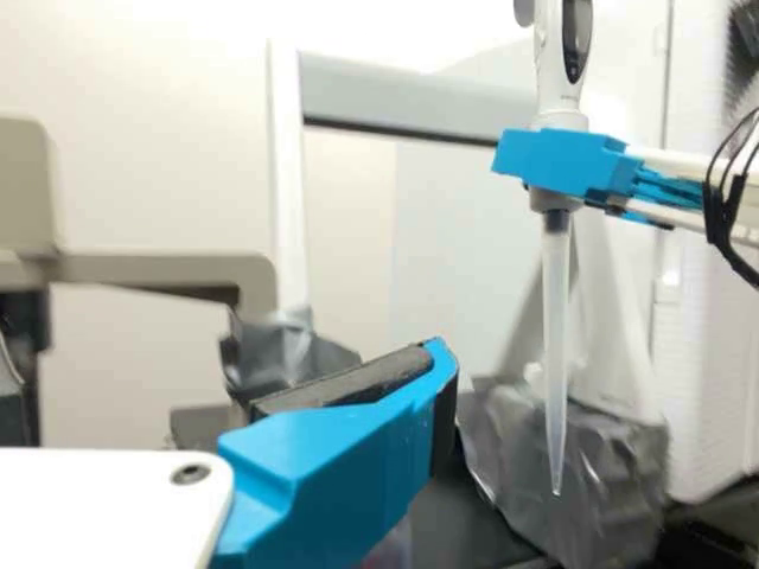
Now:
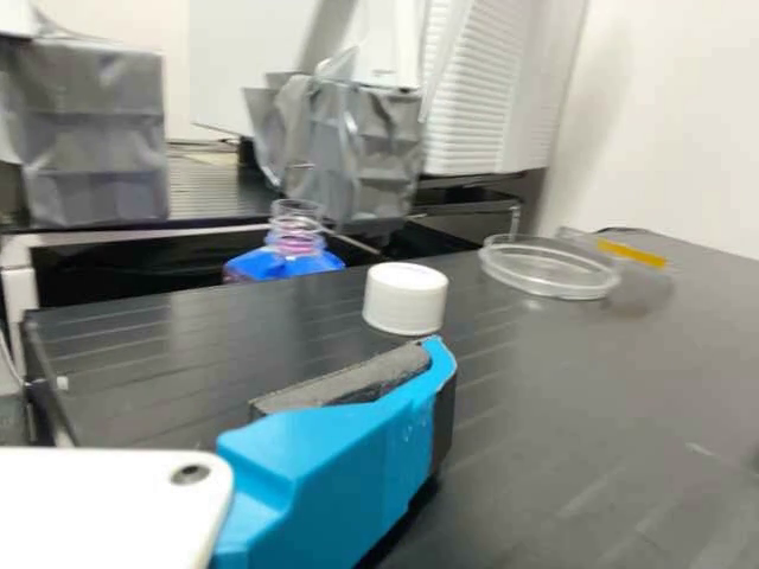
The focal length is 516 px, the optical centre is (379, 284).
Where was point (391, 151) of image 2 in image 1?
[634, 487]
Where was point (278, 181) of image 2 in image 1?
[491, 493]
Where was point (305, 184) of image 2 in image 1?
[531, 516]
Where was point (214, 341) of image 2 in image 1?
out of view
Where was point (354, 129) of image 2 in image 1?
[594, 475]
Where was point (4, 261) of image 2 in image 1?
out of view
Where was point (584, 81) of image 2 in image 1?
out of view
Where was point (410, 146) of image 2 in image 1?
[654, 478]
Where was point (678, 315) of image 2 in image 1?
out of view
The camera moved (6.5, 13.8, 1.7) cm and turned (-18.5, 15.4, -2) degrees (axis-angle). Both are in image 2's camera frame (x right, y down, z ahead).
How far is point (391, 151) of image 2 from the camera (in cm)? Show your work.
Match in image 1: (634, 487)
Lens distortion: small
Without the rotation = (634, 487) rotated by (18.5, -15.4, 2) degrees = (463, 306)
Disparity in y = 306 − 151 = 155 px
Pixels from centre = 306 − 284 = 22 px
Depth = (focal length × move down − pixels from centre × move ahead) ÷ disparity = (516 × 13.8 − 22 × 1.7) ÷ 155 = (7120.8 − 37.4) ÷ 155 = 7083.4 ÷ 155 = 45.7 cm
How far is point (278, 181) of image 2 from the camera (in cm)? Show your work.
Match in image 1: (491, 493)
Lens distortion: small
Without the rotation = (491, 493) rotated by (18.5, -15.4, 2) degrees = (343, 314)
Disparity in y = 314 − 181 = 133 px
Pixels from centre = 314 − 284 = 30 px
Depth = (focal length × move down − pixels from centre × move ahead) ÷ disparity = (516 × 13.8 − 30 × 1.7) ÷ 133 = (7120.8 − 51) ÷ 133 = 7069.8 ÷ 133 = 53.2 cm
